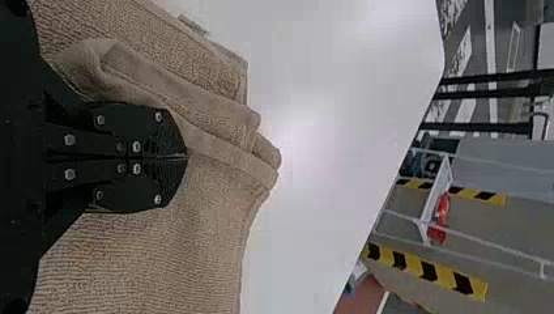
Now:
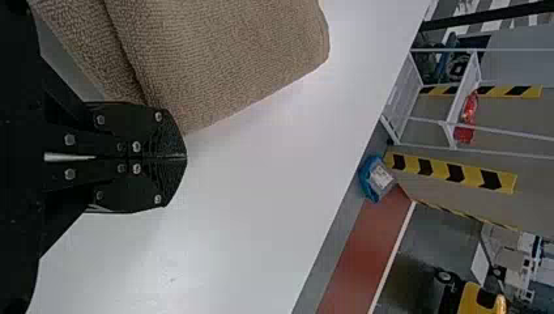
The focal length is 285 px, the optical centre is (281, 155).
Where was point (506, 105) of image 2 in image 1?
[476, 208]
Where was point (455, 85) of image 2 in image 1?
[429, 182]
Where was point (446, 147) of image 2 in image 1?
[419, 243]
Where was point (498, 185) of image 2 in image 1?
[470, 290]
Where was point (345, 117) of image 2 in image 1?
[321, 271]
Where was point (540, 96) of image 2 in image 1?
[504, 204]
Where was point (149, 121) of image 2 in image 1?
on the gripper
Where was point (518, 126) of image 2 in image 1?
[486, 231]
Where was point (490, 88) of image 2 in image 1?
[461, 189]
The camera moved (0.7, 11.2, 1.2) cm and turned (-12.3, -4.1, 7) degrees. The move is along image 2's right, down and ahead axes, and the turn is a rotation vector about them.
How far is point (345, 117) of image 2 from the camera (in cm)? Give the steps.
In image 1: (321, 271)
Lens distortion: small
Corrected for the turn = (321, 271) rotated by (12.3, 4.1, -7) degrees = (349, 199)
Shift in y = 199 − 117 = 82 px
Pixels from centre = 199 − 155 = 44 px
Depth = (focal length × move down − pixels from centre × move ahead) / shift = (285 × 11.2 − 44 × 1.2) / 82 = (3192 − 52.8) / 82 = 3139.2 / 82 = 38.3 cm
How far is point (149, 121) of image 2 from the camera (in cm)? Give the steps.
In image 1: it moves with the camera, so can't triangulate
Depth by eye ≈ 16.6 cm
